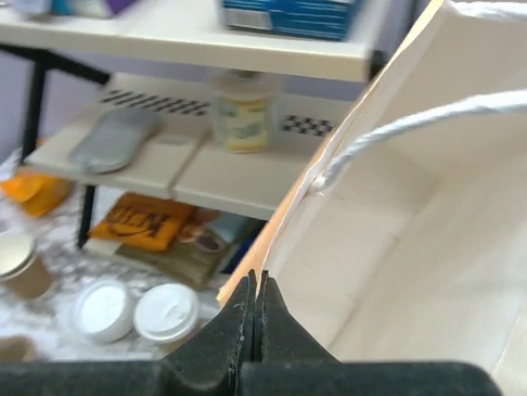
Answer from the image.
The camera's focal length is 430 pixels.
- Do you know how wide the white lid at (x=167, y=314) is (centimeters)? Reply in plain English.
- 8.8 centimetres, roughly.
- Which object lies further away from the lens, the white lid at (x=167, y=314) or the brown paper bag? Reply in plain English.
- The farther one is the white lid.
